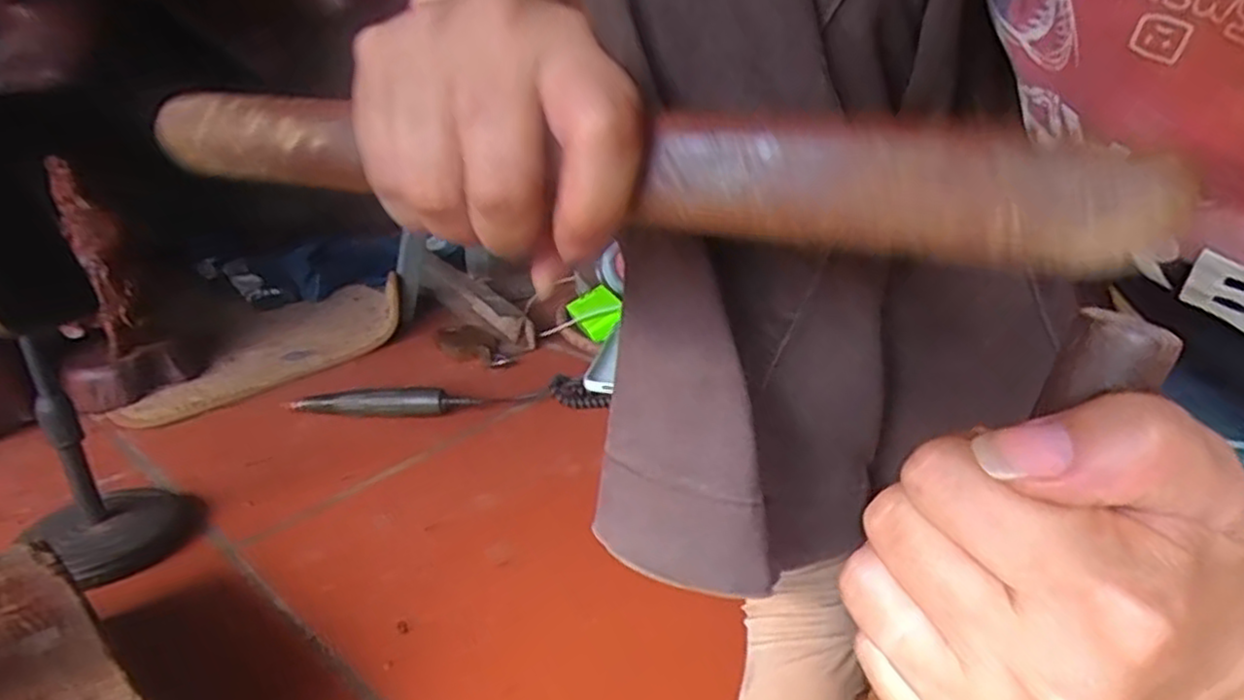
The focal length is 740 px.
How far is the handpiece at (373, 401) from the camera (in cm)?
74.2
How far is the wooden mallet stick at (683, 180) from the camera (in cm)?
20.7
